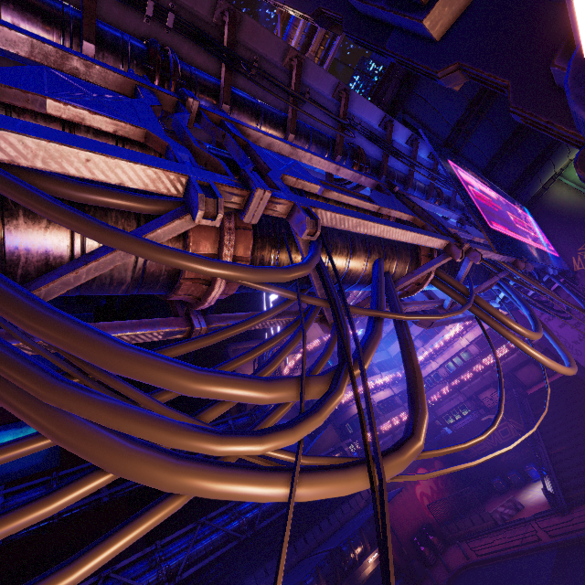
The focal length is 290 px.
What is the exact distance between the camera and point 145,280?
9.67 ft

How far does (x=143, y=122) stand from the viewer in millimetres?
2682

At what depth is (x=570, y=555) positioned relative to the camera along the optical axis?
15.5 meters

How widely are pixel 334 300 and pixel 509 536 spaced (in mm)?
28425

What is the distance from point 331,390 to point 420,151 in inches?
407

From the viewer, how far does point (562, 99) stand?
263cm

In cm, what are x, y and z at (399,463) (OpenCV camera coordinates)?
(90, 144, 246)

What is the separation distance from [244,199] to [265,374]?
5.48ft

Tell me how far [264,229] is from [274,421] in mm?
2181

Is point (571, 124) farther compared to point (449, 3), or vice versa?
point (449, 3)

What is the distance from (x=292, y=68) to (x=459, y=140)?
820cm

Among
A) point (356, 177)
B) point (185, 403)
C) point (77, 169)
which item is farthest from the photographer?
point (185, 403)

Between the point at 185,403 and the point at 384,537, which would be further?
the point at 185,403

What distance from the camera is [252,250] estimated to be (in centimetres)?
353

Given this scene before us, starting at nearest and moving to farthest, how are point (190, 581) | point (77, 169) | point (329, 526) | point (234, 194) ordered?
point (77, 169), point (234, 194), point (190, 581), point (329, 526)

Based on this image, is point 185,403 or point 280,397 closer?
point 280,397

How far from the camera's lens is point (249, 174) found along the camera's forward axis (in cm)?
269

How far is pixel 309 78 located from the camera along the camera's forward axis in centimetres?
643

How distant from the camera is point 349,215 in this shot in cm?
357

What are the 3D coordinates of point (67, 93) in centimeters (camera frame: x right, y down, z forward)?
(-181, -160, 236)

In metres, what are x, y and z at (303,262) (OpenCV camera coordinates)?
(0.10, -0.26, 2.59)

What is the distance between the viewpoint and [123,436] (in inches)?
65.6

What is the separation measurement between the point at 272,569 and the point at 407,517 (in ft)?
44.3
